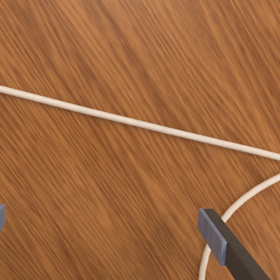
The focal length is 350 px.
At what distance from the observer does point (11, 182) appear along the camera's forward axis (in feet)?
0.646

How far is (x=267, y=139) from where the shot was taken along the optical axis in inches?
8.30

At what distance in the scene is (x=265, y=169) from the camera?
21.5cm

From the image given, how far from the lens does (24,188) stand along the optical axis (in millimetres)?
199

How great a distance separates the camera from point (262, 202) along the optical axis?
8.60 inches

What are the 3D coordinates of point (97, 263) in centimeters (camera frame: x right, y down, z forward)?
(-2.6, 7.5, 21.3)

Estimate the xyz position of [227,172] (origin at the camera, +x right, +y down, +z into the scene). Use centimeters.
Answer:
(5.0, 1.9, 21.2)

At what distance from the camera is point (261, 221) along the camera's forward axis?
22.1 centimetres

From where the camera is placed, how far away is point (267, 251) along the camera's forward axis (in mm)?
225

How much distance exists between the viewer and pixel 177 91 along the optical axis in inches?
7.83

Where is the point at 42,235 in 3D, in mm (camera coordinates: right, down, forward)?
(-58, 57, 206)

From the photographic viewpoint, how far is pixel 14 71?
7.30 inches
